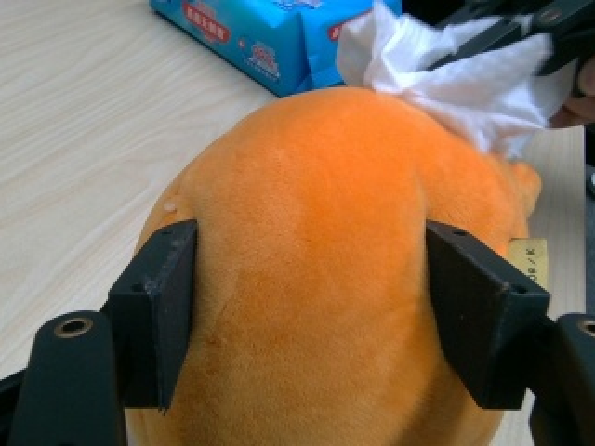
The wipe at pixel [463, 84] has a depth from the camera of 117 millimetres.
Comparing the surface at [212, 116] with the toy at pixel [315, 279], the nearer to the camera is the toy at pixel [315, 279].
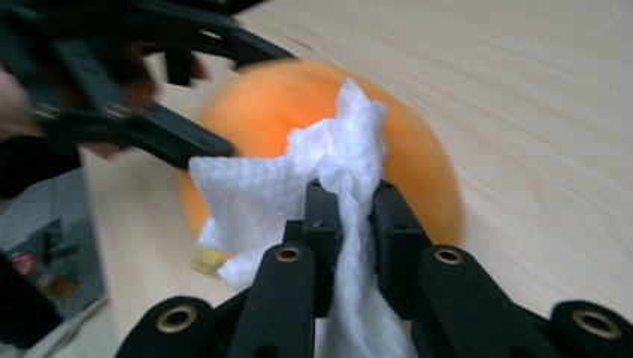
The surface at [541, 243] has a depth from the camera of 170 millimetres.
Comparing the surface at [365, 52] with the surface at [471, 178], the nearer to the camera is the surface at [471, 178].
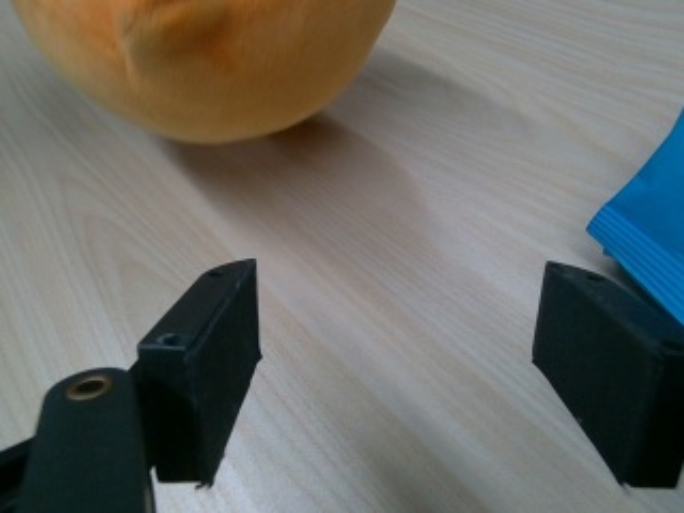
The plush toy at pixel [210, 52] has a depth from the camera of 145 millimetres.
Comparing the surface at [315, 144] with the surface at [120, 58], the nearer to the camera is the surface at [120, 58].
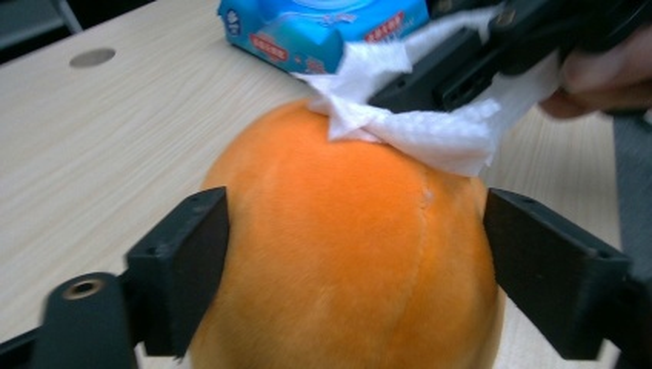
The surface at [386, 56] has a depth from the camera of 106 millimetres.
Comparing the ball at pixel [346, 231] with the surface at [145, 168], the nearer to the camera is the ball at pixel [346, 231].
